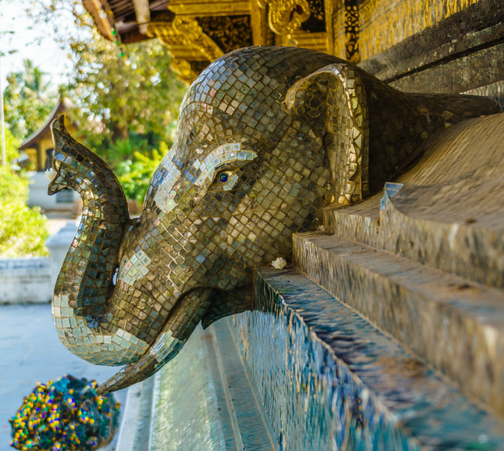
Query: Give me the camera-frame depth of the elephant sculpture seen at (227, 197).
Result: approximately 112.6 cm
